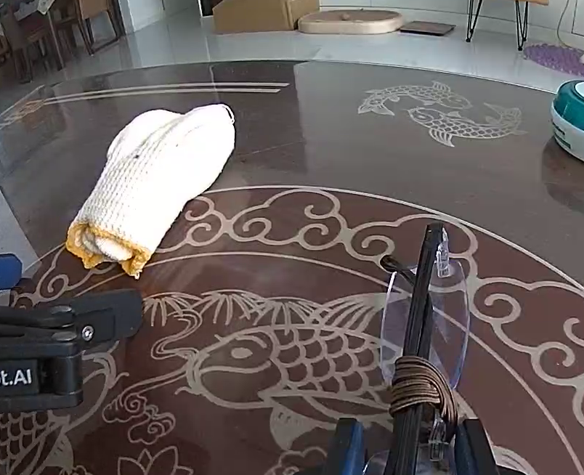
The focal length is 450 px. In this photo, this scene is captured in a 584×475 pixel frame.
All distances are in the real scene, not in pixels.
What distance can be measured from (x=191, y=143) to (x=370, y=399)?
0.482ft

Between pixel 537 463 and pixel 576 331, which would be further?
pixel 576 331

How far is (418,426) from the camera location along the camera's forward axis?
0.104 metres

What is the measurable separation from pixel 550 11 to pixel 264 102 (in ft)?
8.219

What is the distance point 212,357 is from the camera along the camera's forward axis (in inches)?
6.21

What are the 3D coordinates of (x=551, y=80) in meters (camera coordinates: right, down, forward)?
(1.049, -0.727, 1.603)

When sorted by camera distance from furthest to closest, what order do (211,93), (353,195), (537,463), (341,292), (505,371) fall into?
(211,93) → (353,195) → (341,292) → (505,371) → (537,463)

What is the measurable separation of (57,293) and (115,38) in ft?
14.865

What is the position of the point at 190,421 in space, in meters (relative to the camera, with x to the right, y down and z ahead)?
(-0.037, 0.059, 0.139)

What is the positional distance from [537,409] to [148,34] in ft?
13.711

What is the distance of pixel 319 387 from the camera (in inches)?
5.49

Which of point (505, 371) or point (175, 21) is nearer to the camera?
point (505, 371)

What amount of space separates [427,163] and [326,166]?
0.180 feet

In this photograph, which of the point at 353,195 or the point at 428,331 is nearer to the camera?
the point at 428,331

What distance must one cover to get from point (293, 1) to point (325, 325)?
2.706 metres

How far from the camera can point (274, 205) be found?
22.3 cm

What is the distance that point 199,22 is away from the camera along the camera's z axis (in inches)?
131.49

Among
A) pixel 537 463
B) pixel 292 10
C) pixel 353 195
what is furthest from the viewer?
pixel 292 10

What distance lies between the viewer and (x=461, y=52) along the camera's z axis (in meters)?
1.941

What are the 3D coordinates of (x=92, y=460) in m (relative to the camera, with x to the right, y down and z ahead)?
(-0.076, 0.073, 0.134)

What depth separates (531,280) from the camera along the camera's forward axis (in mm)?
157

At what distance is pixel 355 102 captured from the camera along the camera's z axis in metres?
0.308

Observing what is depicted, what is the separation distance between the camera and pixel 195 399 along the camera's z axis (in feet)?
0.478
